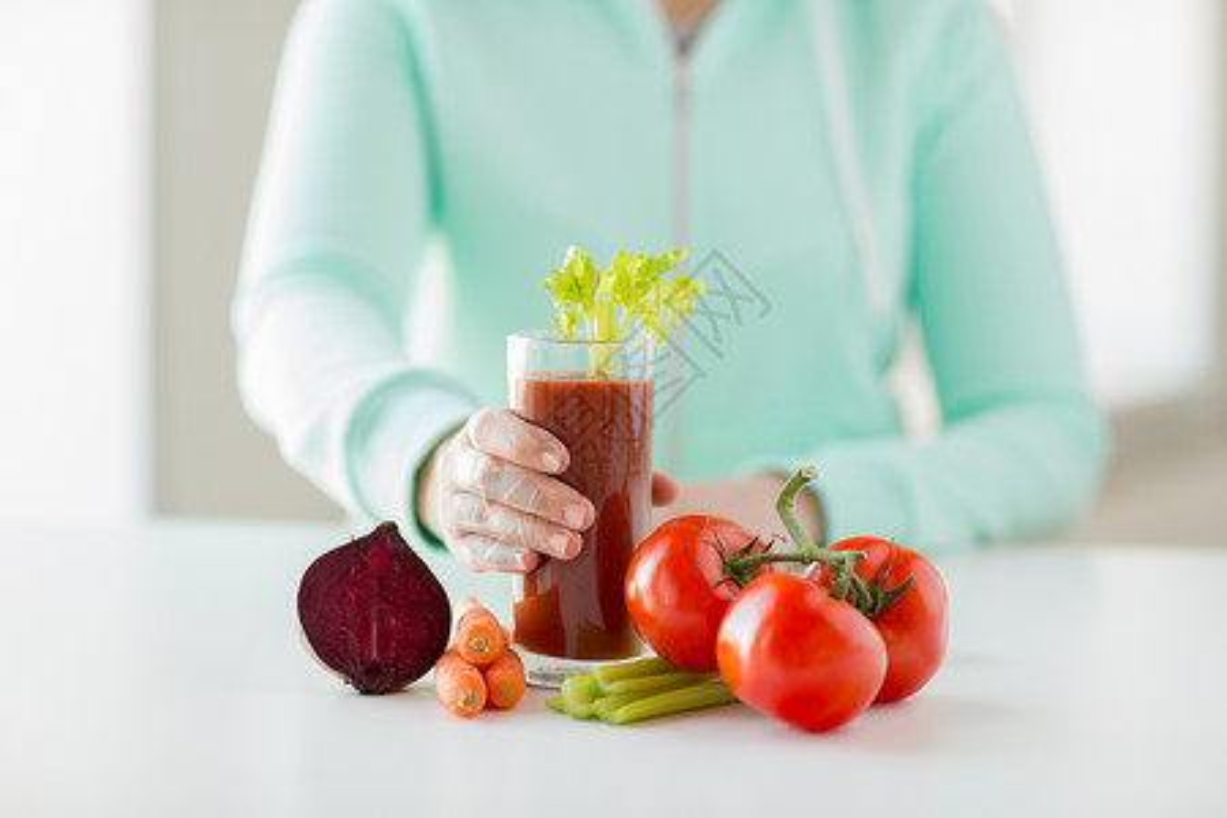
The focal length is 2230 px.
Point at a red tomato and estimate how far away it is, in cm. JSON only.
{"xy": [906, 612], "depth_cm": 95.8}
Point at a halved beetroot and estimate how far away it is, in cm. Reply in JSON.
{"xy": [374, 612], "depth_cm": 96.4}
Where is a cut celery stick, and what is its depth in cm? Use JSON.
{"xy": [661, 704], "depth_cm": 95.1}
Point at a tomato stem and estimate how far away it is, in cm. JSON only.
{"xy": [803, 552], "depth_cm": 92.2}
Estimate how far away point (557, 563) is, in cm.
98.4
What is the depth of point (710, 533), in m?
0.963
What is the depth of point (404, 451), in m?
1.201
